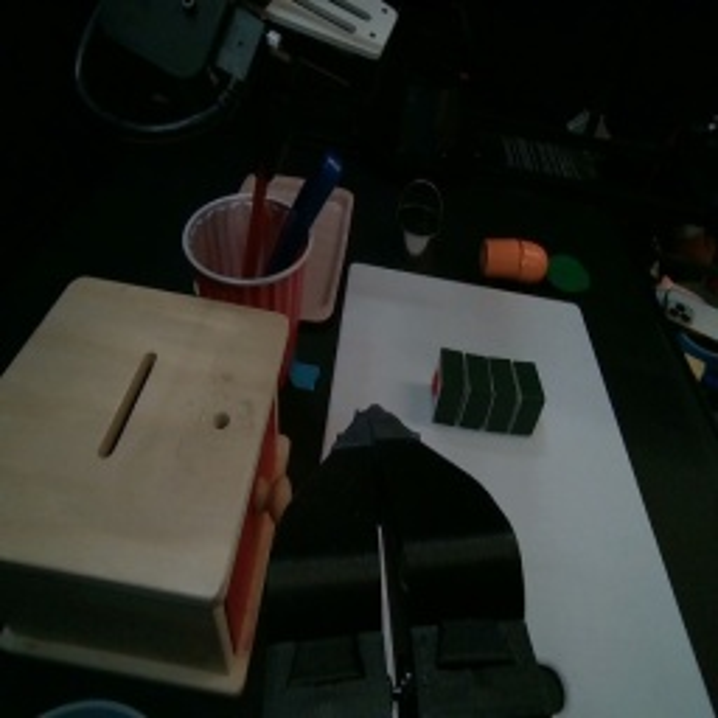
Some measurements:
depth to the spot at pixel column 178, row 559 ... 19.5 cm.
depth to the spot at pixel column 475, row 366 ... 37.5 cm.
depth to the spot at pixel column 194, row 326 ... 27.3 cm.
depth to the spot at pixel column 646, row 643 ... 29.8 cm.
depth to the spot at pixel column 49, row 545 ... 19.3 cm.
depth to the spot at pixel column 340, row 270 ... 49.6 cm.
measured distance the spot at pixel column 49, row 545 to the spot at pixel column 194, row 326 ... 11.9 cm.
